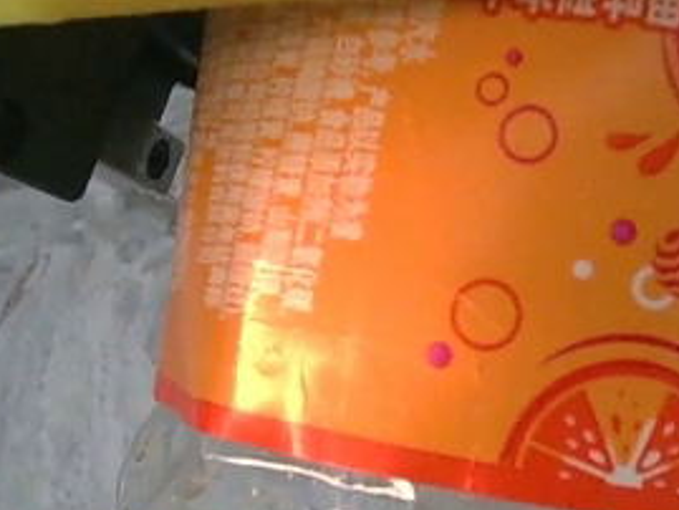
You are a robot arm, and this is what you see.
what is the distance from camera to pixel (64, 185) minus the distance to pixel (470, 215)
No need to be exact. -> 5 cm.
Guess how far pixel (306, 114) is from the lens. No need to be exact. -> 7 cm.
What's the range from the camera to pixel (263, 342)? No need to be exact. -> 7 cm.
